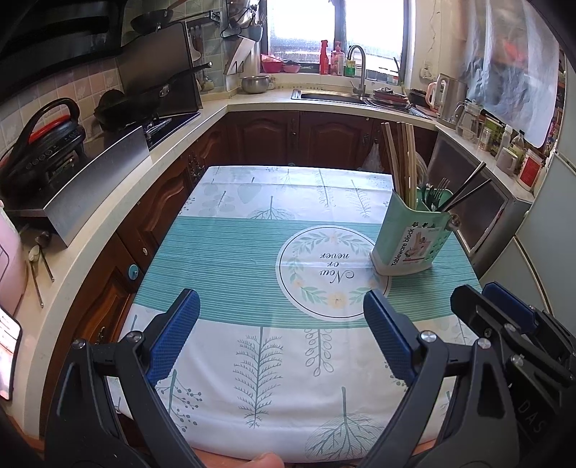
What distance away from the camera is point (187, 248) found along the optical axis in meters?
0.402

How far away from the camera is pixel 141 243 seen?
0.459 m

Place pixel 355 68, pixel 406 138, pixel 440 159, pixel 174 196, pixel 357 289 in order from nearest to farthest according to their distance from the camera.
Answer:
pixel 406 138
pixel 357 289
pixel 174 196
pixel 440 159
pixel 355 68

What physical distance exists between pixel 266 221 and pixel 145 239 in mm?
313

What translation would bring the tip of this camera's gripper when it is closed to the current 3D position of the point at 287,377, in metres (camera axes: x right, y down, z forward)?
(0.005, 0.157, 0.109)

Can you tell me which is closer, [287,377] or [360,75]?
[287,377]

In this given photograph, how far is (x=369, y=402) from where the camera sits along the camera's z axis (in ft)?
0.675

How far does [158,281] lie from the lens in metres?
0.342

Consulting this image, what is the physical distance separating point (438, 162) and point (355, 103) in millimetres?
538

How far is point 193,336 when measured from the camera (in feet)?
0.905

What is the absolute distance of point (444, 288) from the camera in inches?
12.87

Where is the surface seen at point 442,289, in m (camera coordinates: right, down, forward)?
(0.295, 0.113, 0.324)

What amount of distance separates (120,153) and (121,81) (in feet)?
2.572

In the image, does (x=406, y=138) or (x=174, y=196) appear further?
(x=174, y=196)

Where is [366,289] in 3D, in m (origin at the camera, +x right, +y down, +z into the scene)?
(0.137, 0.099, 0.339)

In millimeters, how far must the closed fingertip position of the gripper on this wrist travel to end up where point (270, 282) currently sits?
228

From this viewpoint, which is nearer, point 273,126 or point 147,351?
point 147,351

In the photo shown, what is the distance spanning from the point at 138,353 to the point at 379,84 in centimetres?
177.5

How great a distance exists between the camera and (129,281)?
41.0cm

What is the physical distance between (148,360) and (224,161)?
1058 mm

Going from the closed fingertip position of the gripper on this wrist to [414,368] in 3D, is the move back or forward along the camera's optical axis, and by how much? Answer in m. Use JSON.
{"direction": "back", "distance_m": 0.072}

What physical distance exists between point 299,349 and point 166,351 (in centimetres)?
23.8

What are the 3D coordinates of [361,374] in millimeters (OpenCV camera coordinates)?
(105, 195, 237)

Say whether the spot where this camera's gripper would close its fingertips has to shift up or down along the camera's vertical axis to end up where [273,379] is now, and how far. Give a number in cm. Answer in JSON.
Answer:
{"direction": "down", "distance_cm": 15.9}

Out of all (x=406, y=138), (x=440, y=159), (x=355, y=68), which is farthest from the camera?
(x=355, y=68)

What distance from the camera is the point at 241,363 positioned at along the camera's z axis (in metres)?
0.253

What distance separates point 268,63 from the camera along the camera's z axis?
1.203m
